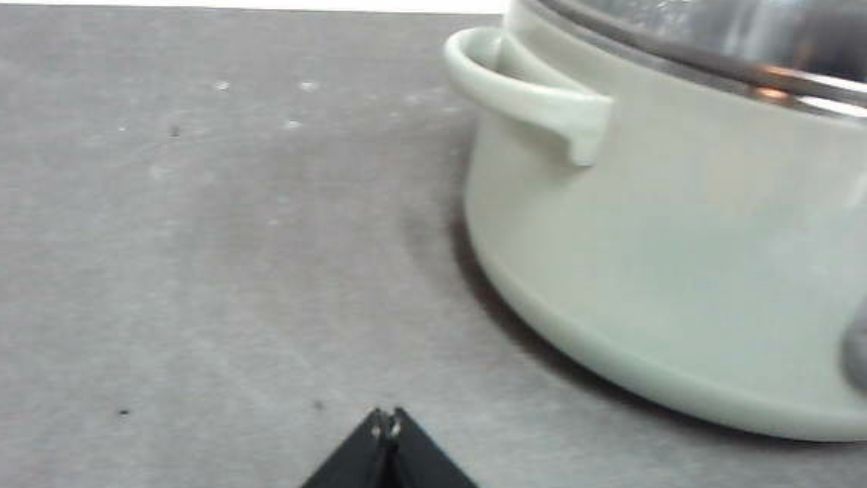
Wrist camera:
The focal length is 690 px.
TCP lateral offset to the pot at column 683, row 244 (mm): 94 right
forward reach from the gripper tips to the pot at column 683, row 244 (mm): 110
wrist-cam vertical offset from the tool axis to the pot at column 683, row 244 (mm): 6 up
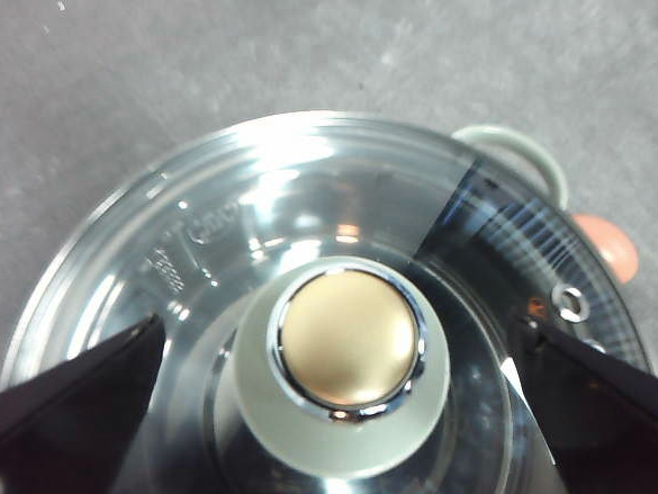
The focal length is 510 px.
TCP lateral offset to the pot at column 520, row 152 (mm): 93 right
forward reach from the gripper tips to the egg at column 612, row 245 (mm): 206
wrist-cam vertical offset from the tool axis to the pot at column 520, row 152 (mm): 14 up
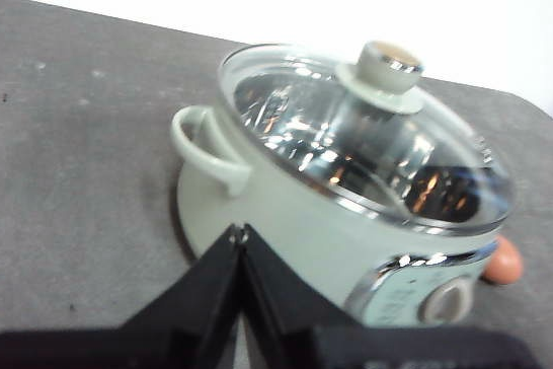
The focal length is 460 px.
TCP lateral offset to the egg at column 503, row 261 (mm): 259 right
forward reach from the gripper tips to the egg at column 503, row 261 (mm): 282
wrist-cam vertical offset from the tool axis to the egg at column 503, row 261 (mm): 194 down
